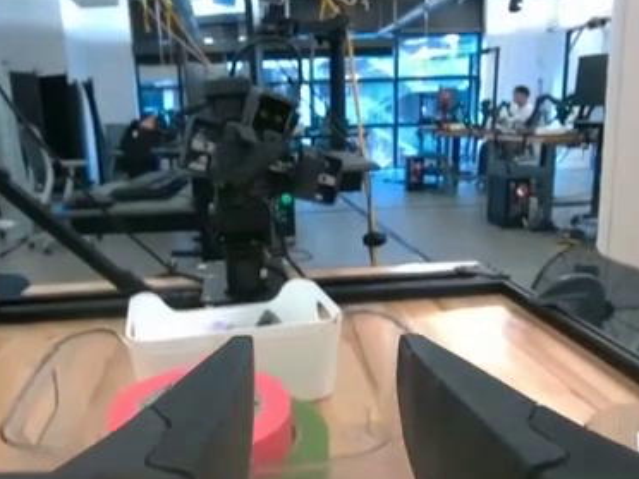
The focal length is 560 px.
How much farther from the camera is the surface at (x=562, y=361) than the surface at (x=162, y=419), in cm?
Around 53.2 centimeters.
The surface at (x=445, y=112) vs the surface at (x=426, y=404): how much deeper into the scene is the first, in cm?
Around 528.2 centimeters.
Depth comparison between the surface at (x=153, y=357) and the surface at (x=524, y=131): which is farther?
The surface at (x=524, y=131).
Give me the range from the camera to the surface at (x=533, y=438). Use cm.
Around 6.6 centimeters.
Roughly how far is the surface at (x=445, y=112) from the surface at (x=426, y=404) in the actual scene, in cm?
Around 553.9 centimeters.
